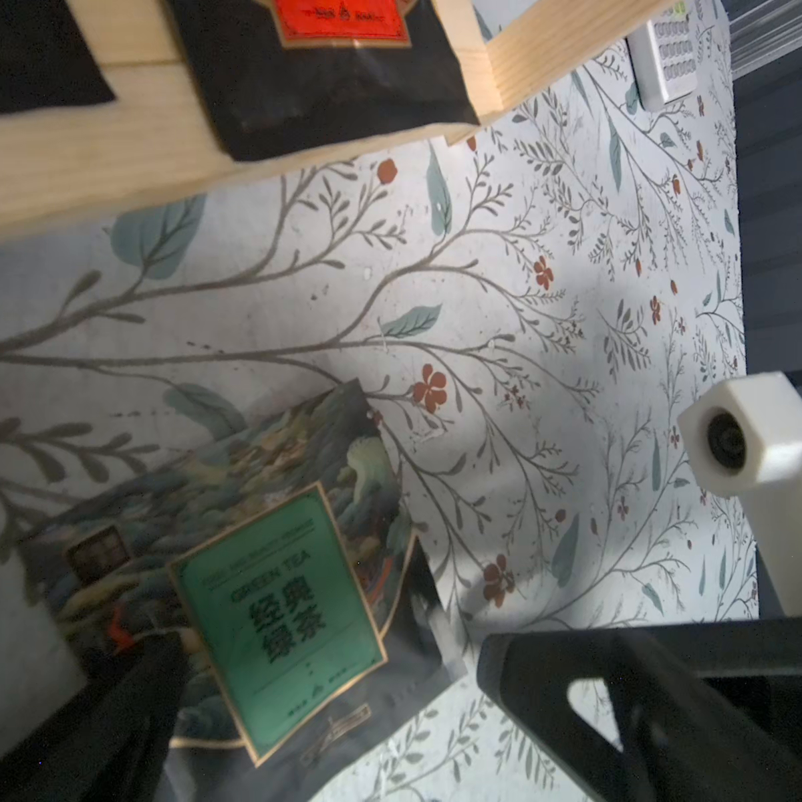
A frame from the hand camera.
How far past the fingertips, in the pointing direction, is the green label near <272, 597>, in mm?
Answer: 15 mm
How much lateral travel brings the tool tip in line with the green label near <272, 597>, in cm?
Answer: Left 2.9 cm
